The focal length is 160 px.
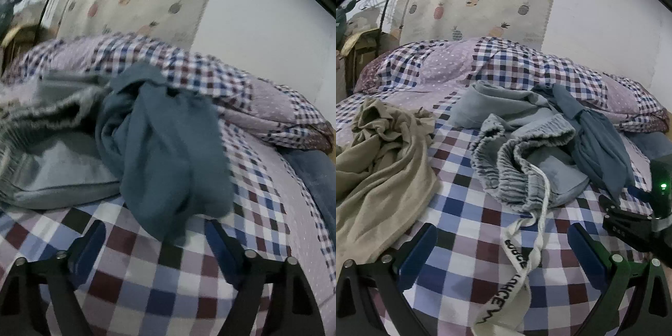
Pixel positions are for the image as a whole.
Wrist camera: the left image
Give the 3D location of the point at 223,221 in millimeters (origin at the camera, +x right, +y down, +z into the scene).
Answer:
(78, 73, 203)

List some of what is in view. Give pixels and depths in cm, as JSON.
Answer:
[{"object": "blue-grey garment", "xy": [165, 160], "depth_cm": 15.3}]

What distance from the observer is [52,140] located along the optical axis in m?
0.161

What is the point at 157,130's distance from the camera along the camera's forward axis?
167mm

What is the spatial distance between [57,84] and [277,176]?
0.609 m

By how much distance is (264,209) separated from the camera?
26.1cm

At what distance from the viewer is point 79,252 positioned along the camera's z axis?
6.5 centimetres

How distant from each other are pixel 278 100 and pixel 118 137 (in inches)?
27.62

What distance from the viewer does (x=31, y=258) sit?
0.273 feet

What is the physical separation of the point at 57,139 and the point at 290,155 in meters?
0.941

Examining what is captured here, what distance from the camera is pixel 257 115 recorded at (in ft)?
1.804

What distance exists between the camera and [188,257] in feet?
0.489

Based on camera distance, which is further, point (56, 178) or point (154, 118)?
point (154, 118)

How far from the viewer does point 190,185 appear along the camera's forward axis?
0.141m

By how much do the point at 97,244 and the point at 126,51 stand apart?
64.6 cm

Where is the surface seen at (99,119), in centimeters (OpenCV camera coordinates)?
(-8.9, -6.6, 19.0)

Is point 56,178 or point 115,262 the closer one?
point 115,262
